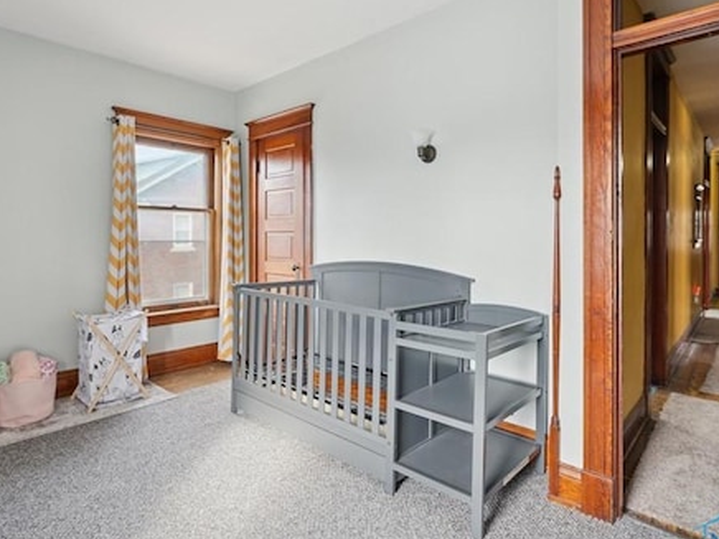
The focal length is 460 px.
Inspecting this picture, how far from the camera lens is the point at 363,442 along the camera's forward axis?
235 cm

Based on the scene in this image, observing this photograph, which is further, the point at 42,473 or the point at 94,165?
the point at 94,165

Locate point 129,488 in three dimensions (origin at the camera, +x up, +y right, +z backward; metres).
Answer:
(-1.03, -1.10, -2.25)

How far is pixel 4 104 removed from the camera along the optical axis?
3104 mm

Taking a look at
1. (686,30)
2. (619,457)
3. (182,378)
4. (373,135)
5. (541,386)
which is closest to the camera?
(686,30)

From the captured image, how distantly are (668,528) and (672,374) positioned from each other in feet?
8.25

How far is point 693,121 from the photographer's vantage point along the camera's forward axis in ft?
17.4

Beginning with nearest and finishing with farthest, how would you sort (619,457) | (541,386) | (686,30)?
1. (686,30)
2. (619,457)
3. (541,386)

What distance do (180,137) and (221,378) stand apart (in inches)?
85.8

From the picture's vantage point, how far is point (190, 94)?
13.6ft

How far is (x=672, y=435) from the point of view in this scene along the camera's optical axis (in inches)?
113

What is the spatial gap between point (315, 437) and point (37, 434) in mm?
1750

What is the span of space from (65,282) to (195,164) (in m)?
1.55

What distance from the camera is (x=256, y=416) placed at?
3.04m

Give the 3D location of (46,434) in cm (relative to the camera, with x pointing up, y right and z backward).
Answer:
(-100, -191, -286)

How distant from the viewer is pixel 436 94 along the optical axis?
292 cm

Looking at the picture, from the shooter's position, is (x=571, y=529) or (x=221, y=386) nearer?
(x=571, y=529)

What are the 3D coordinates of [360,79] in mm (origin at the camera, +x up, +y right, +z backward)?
(1429, 4, -3369)

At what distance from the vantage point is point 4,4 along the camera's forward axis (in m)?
2.72

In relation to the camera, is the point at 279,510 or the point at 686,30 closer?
the point at 686,30

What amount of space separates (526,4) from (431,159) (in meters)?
1.00

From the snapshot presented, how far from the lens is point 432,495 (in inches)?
86.7

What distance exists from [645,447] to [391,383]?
5.32 ft
